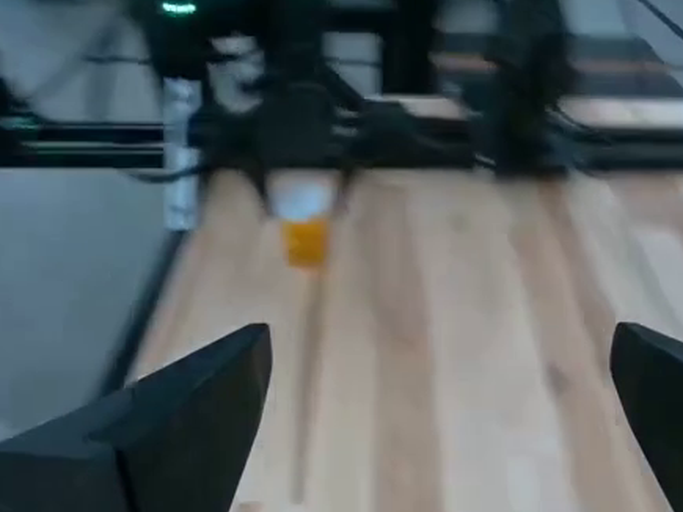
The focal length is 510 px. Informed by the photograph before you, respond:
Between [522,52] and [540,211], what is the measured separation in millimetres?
163

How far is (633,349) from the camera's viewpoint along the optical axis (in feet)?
0.299

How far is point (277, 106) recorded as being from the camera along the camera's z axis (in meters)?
0.378

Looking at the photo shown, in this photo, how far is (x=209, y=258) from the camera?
1.636 feet

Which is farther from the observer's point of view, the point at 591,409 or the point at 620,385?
the point at 591,409

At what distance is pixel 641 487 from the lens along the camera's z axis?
316 mm

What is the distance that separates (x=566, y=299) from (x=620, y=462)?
0.149 metres

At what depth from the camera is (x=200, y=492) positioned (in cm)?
7.9

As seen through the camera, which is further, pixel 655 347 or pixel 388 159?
pixel 388 159

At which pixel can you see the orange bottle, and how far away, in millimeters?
(303, 225), 459 millimeters

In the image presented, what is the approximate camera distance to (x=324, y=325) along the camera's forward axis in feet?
1.419

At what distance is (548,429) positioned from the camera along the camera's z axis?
13.82 inches

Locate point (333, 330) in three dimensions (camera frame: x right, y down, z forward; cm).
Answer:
(-0.5, 6.2, 42.8)

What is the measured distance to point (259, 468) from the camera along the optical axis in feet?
1.138

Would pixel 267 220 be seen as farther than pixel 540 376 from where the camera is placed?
Yes

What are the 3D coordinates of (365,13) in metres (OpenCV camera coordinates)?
(0.053, -0.526, 1.103)

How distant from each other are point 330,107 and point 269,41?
0.066 metres

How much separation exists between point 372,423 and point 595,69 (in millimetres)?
2845
